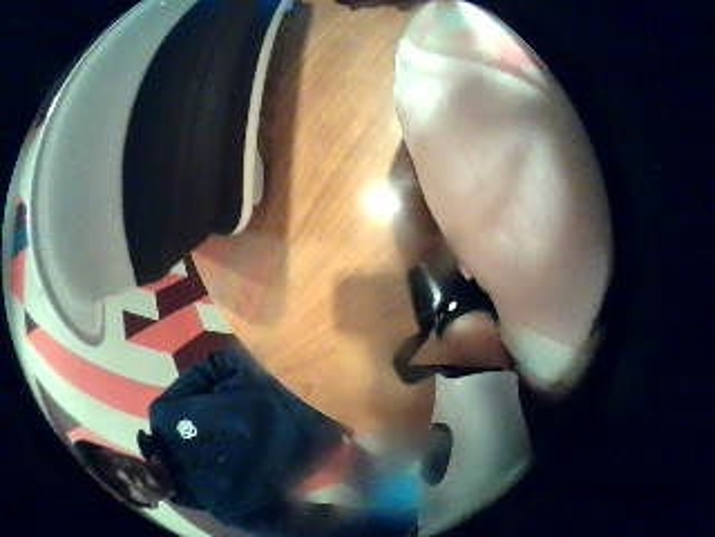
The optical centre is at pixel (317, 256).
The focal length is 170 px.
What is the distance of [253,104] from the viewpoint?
0.082 m

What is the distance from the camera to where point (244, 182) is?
0.103m

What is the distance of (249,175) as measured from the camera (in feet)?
0.335

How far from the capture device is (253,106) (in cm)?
8.3

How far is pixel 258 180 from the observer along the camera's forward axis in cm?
11.9

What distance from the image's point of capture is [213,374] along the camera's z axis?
38.9 cm

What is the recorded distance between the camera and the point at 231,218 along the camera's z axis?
0.110m

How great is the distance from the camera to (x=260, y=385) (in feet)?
1.232

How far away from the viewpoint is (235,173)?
9.8cm
